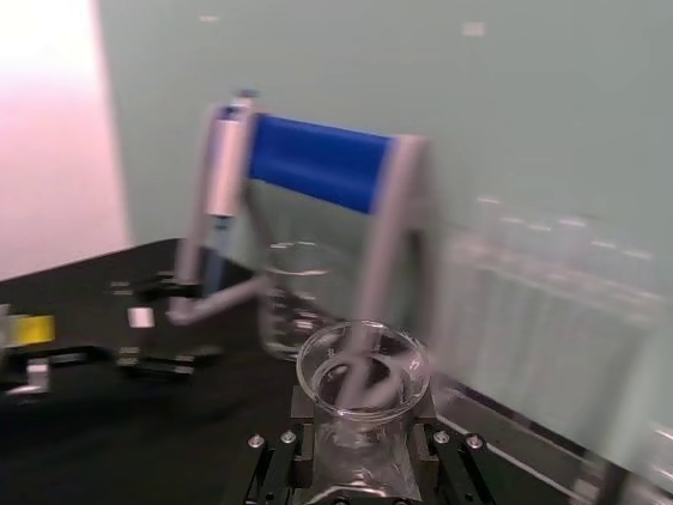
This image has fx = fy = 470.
From the camera, how far is the surface at 244,244 in meters? Tell me briefly.
0.756 m.
Give me the depth of the surface at 575,437. Give it in meters. Tell me briefly.
0.443 m, roughly.
How much farther than the surface at 295,68 is the surface at 59,257 from the camera in meters? Tell me briefly.
Close to 0.397 m.
I'm wondering how far the surface at 244,244 is from the surface at 295,68. Give it in meters. Tell me briefly.
Around 0.296 m.
Which one's nearer, the surface at 665,123 or the surface at 258,72? Tell me briefly.
The surface at 665,123, I think.
